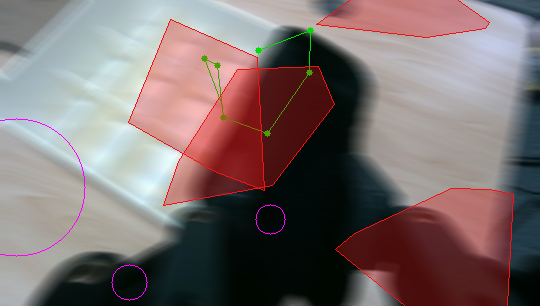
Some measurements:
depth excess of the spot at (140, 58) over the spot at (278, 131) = 0.23 m.
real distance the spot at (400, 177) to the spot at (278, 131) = 0.26 m.
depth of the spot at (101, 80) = 0.34 m.
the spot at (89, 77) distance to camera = 0.32 m.
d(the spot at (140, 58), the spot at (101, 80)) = 0.07 m.
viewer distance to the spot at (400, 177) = 0.29 m.
